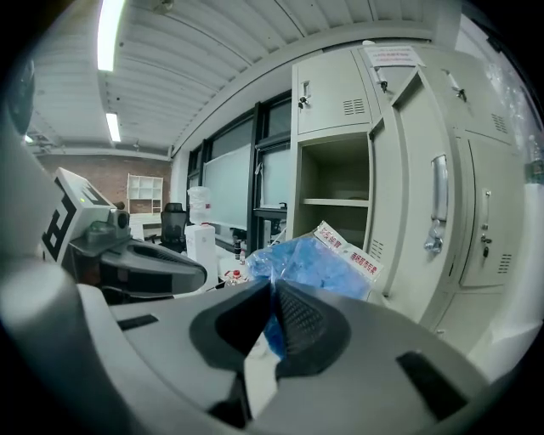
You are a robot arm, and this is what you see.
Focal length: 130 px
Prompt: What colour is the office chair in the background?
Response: The office chair is black.

Prompt: Depth reading at the point seen at (333, 183)? Use a full sentence.
Response: In camera coordinates, the point seen at (333, 183) has a depth of 73.6 centimetres.

Prompt: How far off is the surface at (246, 190) from whoever took this picture? Use a full sentence.
Response: Along the camera's viewing axis, the surface at (246, 190) is 172.4 centimetres out.

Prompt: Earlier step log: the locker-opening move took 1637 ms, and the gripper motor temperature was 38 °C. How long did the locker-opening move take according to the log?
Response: The locker-opening move took 1637 ms.

Prompt: Quick one: depth of the surface at (248, 119)? Use a full sentence.
Response: The distance between the lens and the surface at (248, 119) is 174.7 centimetres.

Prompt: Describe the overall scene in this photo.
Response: A wide-angle view from a gripper shows an indoor room with tall metal lockers on the right, including an open compartment with a shelf. Further back there are dark-framed windows, a water dispenser, an office chair and a brick wall with a white shelving unit. Part of another piece of robotic or gripper-like equipment appears on the left.

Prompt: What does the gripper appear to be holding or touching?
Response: The dark gripper fingers appear to be at a crinkled plastic package, though it isn't clear whether they are gripping it.

